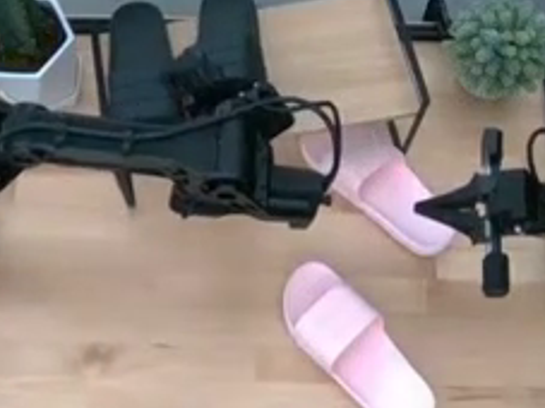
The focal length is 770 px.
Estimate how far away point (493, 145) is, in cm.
86.0
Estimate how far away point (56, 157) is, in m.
0.689
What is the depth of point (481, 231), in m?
0.846
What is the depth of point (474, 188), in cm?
85.2
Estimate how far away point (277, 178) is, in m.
0.761
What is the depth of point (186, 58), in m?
0.789
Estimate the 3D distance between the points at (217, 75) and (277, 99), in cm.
6.8
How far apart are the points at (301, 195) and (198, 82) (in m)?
0.159
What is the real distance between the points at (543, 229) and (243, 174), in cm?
35.9
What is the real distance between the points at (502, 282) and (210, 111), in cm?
36.0
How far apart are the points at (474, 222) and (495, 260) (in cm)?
4.8
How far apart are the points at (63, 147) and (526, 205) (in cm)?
46.8
